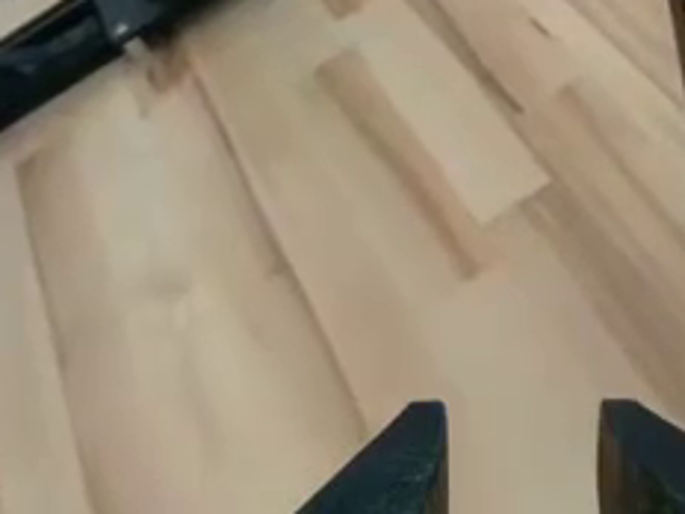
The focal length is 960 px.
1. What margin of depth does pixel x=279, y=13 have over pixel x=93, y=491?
Around 16.5cm.
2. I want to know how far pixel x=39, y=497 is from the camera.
Around 49.1cm.
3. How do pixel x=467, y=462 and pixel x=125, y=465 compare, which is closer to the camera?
Pixel x=467, y=462.
